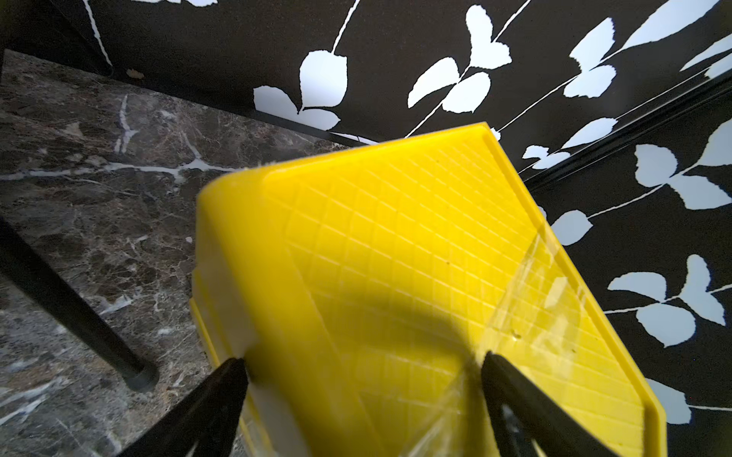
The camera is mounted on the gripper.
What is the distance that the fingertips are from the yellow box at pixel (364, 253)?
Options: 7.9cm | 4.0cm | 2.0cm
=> 4.0cm
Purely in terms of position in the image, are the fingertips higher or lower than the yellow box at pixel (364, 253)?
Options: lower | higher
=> lower
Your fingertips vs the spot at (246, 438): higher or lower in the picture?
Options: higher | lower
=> higher
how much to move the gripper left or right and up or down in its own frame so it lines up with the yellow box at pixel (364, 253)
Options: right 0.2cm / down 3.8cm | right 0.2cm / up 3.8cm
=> right 0.2cm / up 3.8cm
